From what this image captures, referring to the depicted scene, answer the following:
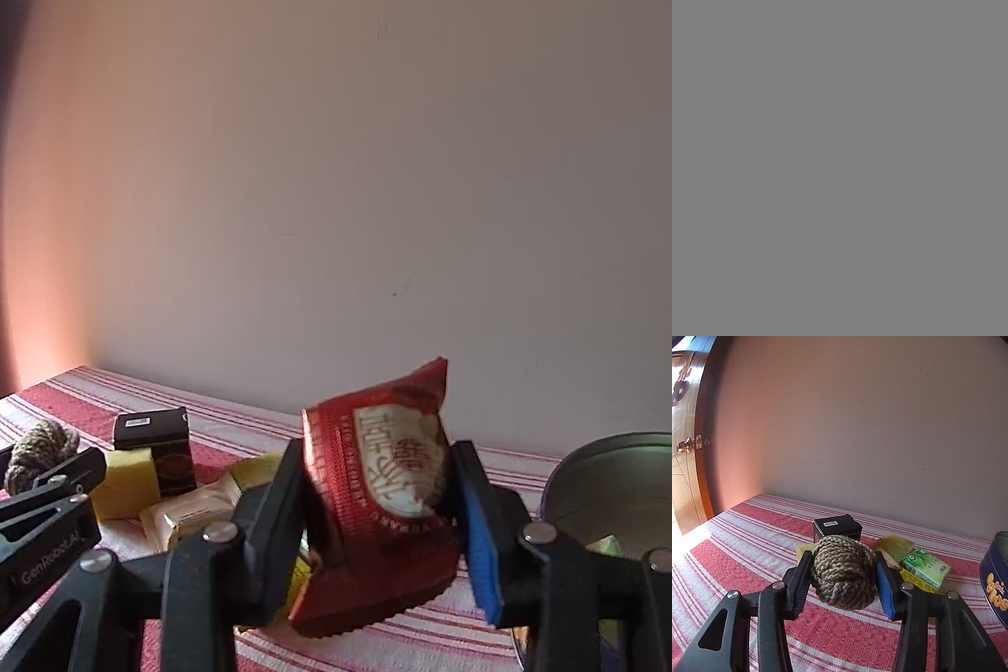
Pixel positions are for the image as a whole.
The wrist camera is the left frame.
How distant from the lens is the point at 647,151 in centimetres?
26.2

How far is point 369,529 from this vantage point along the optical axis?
8.9 centimetres

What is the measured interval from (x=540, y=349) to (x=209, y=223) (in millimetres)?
360

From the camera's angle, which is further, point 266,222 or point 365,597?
point 266,222

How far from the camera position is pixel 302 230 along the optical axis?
0.405 metres

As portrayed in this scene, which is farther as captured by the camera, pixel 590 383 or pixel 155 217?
pixel 155 217

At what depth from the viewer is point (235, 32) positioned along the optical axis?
371 millimetres

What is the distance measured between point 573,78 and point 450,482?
1.145 ft

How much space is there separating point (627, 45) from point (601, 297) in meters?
0.233

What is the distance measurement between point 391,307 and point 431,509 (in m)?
0.308

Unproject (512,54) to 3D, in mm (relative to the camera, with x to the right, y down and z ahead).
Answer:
(144, -243, 284)

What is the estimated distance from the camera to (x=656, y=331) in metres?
0.297

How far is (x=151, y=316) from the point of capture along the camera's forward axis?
514 millimetres

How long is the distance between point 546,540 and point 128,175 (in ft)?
1.852

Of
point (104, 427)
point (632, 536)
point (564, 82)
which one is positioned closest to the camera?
point (632, 536)

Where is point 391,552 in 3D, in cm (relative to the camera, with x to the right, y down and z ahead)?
(1.2, 4.9, 8.8)

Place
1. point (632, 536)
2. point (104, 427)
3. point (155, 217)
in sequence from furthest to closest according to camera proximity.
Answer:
point (155, 217) → point (104, 427) → point (632, 536)

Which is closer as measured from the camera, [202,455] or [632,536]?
[632,536]

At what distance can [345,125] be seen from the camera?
14.16 inches

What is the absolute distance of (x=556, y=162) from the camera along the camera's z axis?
29.8 cm

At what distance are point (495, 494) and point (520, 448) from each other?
12.91 inches

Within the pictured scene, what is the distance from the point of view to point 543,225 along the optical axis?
0.318 m

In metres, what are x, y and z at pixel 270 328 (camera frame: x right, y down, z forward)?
(-0.069, -0.009, 0.447)
